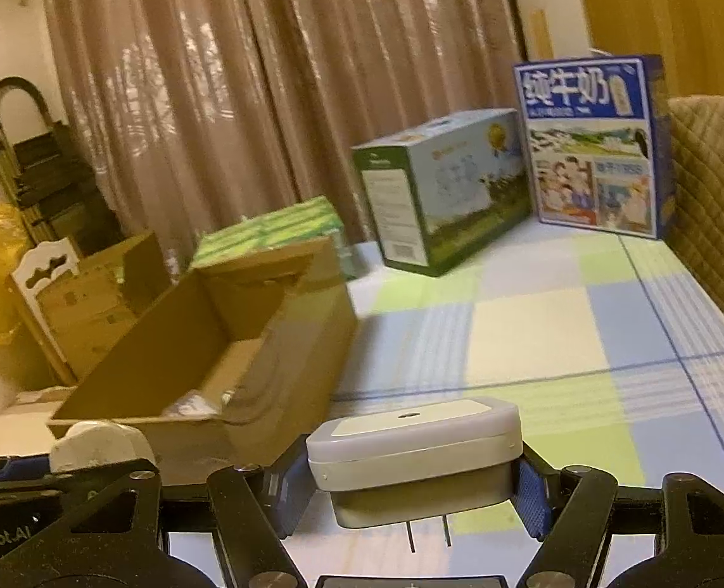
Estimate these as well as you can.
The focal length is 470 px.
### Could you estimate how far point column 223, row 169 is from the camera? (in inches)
69.7 inches

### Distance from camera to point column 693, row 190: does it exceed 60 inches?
No

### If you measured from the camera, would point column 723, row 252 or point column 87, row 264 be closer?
Point column 723, row 252

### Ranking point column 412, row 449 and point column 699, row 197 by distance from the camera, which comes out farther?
Point column 699, row 197

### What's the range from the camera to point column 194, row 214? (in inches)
74.0 inches

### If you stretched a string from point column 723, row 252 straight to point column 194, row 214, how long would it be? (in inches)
71.8 inches

